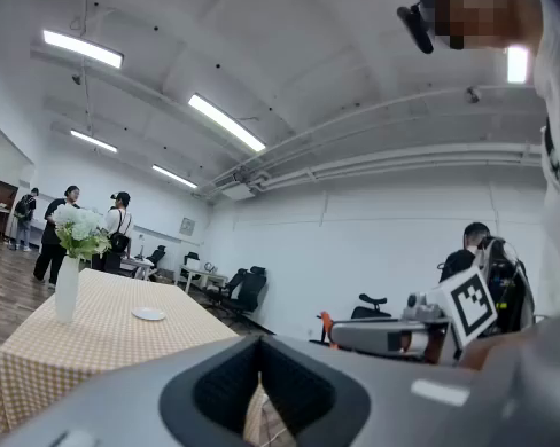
(1) camera to the surface at (193,174) distance pls
A) 0.99 m
B) 4.48 m
C) 9.54 m
D) 2.11 m
Solution: B
(2) Between the surface at (278,264) and the surface at (315,337), which is at greater depth?
A) the surface at (315,337)
B) the surface at (278,264)
Solution: B
(3) Give the 3D distance separating the surface at (395,151) and the surface at (107,132).
A) 2.93 m
B) 0.77 m
C) 5.70 m
D) 1.50 m
Solution: C
(4) How far is the surface at (275,122) from where the picture was taken?
A) 2.91 m
B) 1.98 m
Solution: A
(5) Is the surface at (395,151) in excess of 4 m from the lens?
A) Yes
B) No
Solution: B
(6) Tell me if the surface at (272,111) is beyond 2 m from the camera.
A) Yes
B) No
Solution: A
(7) Give the depth of the surface at (107,132) relative to the camera.
A) 1.86 m
B) 2.80 m
Solution: B
